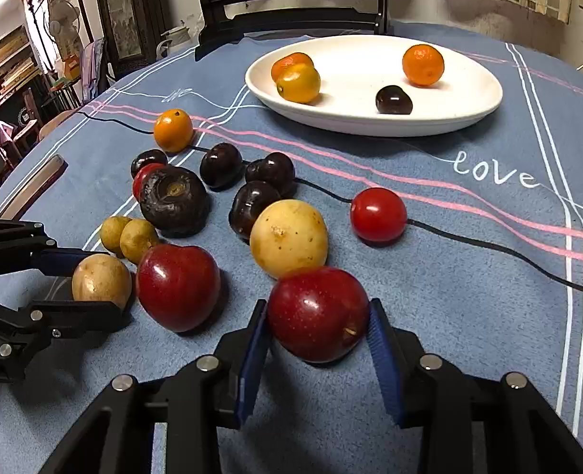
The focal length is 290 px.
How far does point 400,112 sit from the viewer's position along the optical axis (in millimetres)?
200

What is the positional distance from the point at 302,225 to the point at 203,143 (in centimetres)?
16.4

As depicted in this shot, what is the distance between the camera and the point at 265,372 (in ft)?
0.386

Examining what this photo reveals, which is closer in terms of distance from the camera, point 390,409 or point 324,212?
point 390,409

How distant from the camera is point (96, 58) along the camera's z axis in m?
1.303

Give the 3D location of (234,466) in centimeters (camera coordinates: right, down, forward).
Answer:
(-2.6, 9.3, 9.2)

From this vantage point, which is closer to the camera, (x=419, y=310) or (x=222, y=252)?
(x=419, y=310)

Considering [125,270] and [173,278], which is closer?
[173,278]

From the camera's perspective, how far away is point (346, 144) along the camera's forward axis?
21.2cm

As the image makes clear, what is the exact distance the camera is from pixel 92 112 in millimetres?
386

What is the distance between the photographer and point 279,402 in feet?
0.355

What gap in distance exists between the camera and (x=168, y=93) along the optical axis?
1.169ft

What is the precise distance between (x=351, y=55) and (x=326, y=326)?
1.136 ft

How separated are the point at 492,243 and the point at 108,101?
1.825 ft

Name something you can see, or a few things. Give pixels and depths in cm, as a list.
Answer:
- dark red plum (317, 314): 9.9 cm
- pale yellow fruit (289, 237): 12.3 cm
- white oval plate (476, 112): 16.4 cm
- cherry tomato (379, 214): 13.8 cm

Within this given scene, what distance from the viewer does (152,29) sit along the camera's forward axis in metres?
1.131

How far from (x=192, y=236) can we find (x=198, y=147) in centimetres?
10.5

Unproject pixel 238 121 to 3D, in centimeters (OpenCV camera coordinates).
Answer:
(-5.1, -10.7, 25.6)
